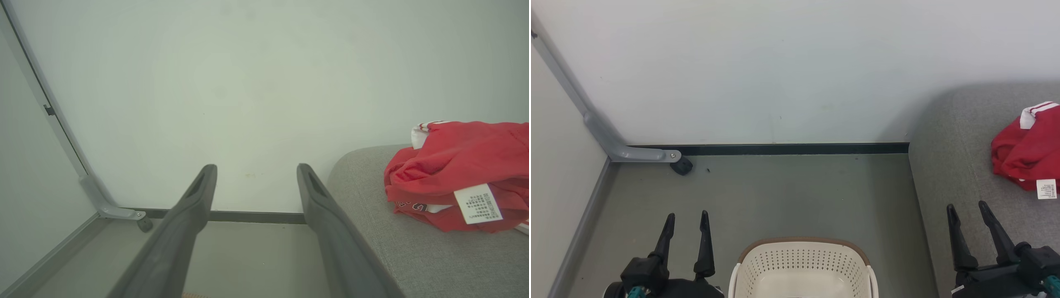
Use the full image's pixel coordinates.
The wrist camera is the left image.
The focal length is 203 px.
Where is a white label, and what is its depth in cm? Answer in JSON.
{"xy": [478, 203], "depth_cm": 16.2}
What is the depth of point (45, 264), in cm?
60.2
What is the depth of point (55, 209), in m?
0.645
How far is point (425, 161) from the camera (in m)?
0.204
